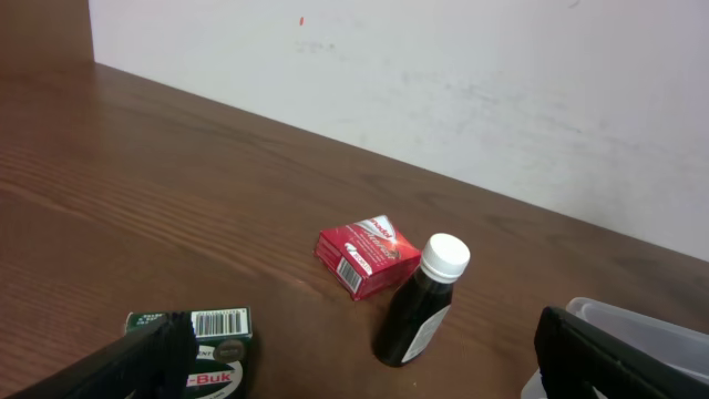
Question: Which is the closer one to the gripper tips, the red box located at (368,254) or the white cap? Reply in plain English.
Answer: Comparing distances from the fingertips to the red box and to the white cap, the shorter one belongs to the white cap.

Question: Do we move right or left to line up with the bottle? Reply in plain English.
Answer: To center on the bottle, the arm must translate right.

Question: Suppose you drive the end effector forward by 6 inches. Would you still come up short of the bottle? (yes/no)
Answer: no

